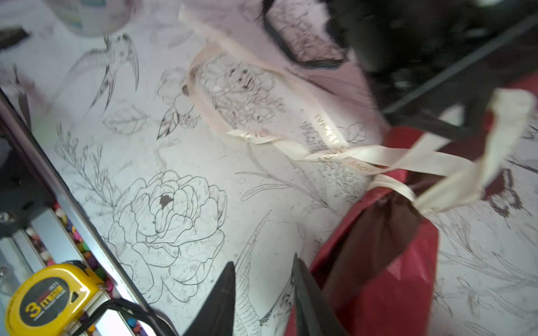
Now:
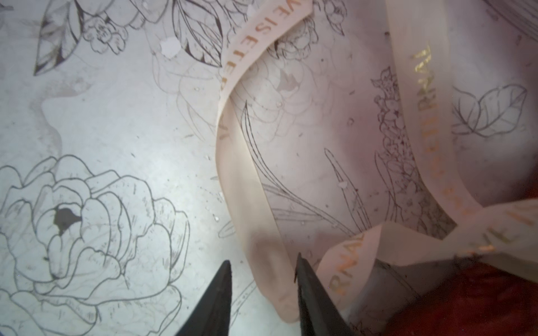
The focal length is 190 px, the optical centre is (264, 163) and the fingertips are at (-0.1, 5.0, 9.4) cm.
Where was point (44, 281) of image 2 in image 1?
[151, 235]
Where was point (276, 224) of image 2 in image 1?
[269, 191]
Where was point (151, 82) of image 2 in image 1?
[207, 136]
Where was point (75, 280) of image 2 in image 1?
[168, 233]
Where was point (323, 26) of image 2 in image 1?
[276, 110]
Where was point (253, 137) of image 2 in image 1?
[253, 154]
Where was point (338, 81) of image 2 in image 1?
[286, 128]
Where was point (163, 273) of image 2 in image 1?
[214, 223]
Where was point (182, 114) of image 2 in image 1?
[221, 147]
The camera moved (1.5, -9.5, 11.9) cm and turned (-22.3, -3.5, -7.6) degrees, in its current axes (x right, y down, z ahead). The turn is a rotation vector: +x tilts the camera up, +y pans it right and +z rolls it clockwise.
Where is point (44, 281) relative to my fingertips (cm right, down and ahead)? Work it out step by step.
Match in image 1: (151, 235)
Lens distortion: small
Corrected for the turn = (151, 235) rotated by (22.3, 3.5, 7.6) degrees = (168, 144)
Disparity in y = 144 - 281 = -137 px
Pixels from centre = 144 - 163 = -19 px
Depth = (focal length · move down - pixels from centre · move ahead) / disparity = (190 · (-9.5) - (-19) · 11.9) / (-137) = (-1805 - (-226.1)) / (-137) = -1578.9 / (-137) = 11.5 cm
Right of the camera ≈ -13.3 cm
Down from the camera ≈ 6.8 cm
From the fingertips = (right, down, depth) - fingertips = (-13.3, 6.8, 11.5) - (-0.1, 5.0, 9.4) = (-13.2, 1.8, 2.1) cm
Between the fingers? no
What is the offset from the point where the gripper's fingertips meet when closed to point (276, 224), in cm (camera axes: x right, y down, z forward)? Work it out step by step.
Match in image 1: (269, 191)
Lens distortion: small
Corrected for the turn = (269, 191) rotated by (22.3, 3.5, 7.6) degrees = (282, 117)
Disparity in y = 117 - 224 = -107 px
Pixels from centre = 117 - 163 = -46 px
Depth = (focal length · move down - pixels from centre · move ahead) / disparity = (190 · (-9.5) - (-46) · 11.9) / (-107) = (-1805 - (-547.4)) / (-107) = -1257.6 / (-107) = 11.8 cm
Right of the camera ≈ 0.8 cm
Down from the camera ≈ 3.5 cm
From the fingertips = (right, down, depth) - fingertips = (0.8, 3.5, 11.8) - (-0.1, 5.0, 9.4) = (0.9, -1.5, 2.4) cm
Between the fingers? no
